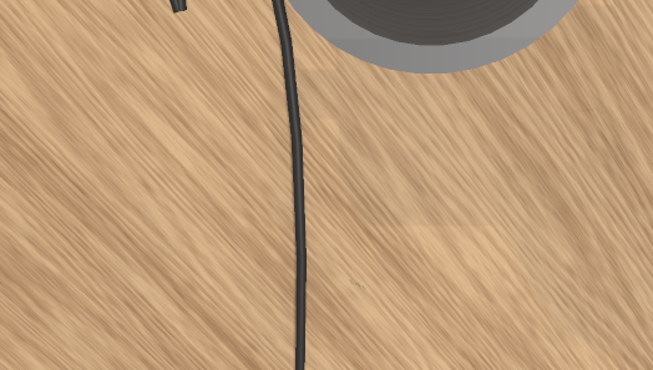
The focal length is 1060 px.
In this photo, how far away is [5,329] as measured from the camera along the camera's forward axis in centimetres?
42.1

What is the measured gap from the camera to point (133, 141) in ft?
1.224

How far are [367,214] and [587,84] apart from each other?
9.1 centimetres

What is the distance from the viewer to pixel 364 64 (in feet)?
1.159

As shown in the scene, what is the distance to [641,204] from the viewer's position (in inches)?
14.84

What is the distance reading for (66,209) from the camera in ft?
1.278

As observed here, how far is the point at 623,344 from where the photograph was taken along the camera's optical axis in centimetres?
41.1

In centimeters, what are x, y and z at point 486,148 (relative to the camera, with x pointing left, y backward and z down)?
(-5.6, -36.8, -1.3)

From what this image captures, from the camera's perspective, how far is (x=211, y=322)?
414 millimetres

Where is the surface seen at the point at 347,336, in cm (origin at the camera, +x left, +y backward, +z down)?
(-0.8, -41.5, 6.0)

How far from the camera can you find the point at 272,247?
0.394 metres

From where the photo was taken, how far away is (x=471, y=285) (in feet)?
1.310

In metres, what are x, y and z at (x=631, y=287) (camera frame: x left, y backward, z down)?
(-0.115, -0.396, 0.039)
